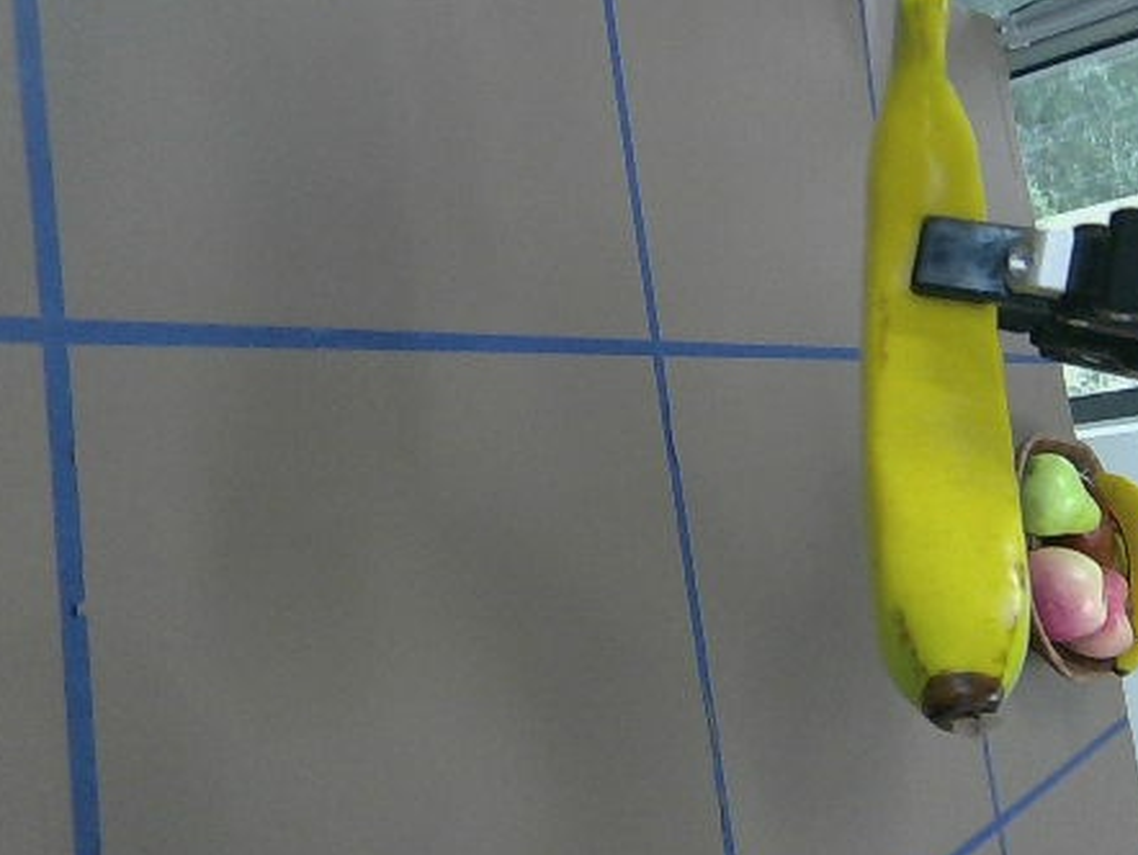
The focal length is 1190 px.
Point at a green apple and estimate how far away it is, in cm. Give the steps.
Pixel: (1059, 508)
Edge pixels: (1057, 458), (1063, 535)
Size in the image = √((1063 − 1057)² + (535 − 458)²) = 77 px
Physical size ≈ 6.5 cm
Depth = focal length × physical size / size in the image = 1190 × 6.5 / 77 = 100.5 cm
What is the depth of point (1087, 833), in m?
1.158
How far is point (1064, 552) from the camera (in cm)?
98.9
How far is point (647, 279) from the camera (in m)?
0.730
